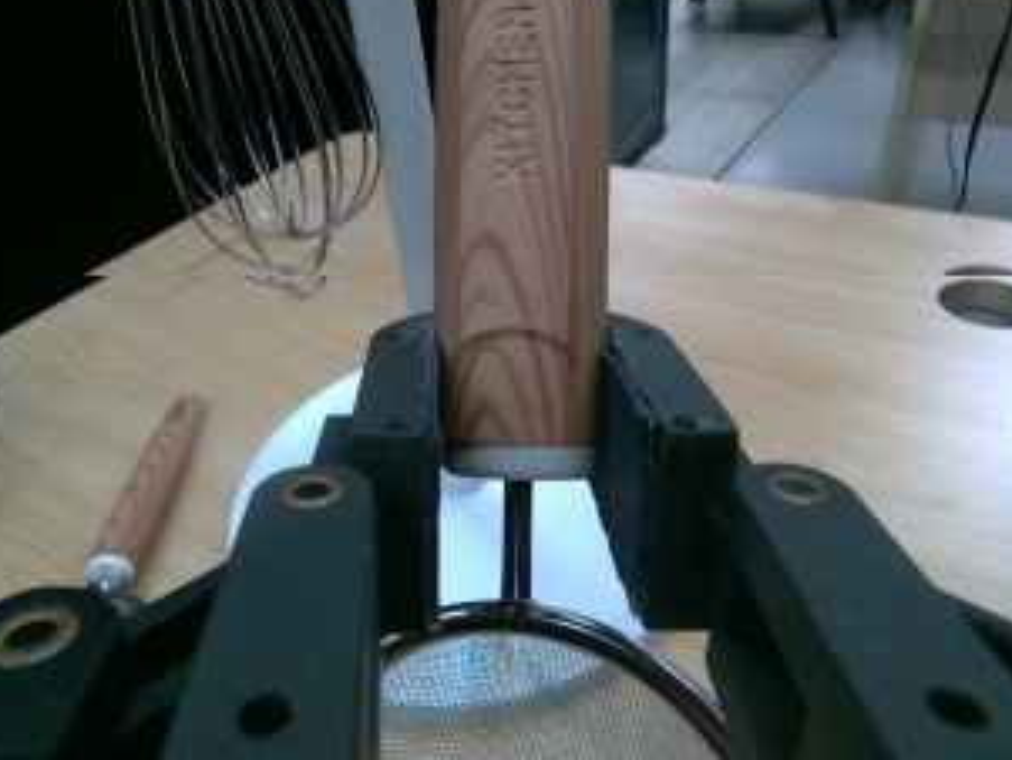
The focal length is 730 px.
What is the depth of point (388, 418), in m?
0.081
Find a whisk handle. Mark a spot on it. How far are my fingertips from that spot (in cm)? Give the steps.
Where the fingertips would meet: at (529, 412), depth ~ 11.2 cm
Whisk handle: at (526, 28), depth ~ 9.7 cm
Forward = object depth - fingertip depth = 9.7 - 11.2 = -1.5 cm
Right of the fingertips ~ -0.2 cm
Down from the fingertips ~ -5.2 cm
Distance = sqrt(forward**2 + right**2 + down**2) = sqrt((-1.5)**2 + (-0.2)**2 + (-5.2)**2) = 5.4 cm
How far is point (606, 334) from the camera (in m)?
0.105
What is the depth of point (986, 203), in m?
1.701
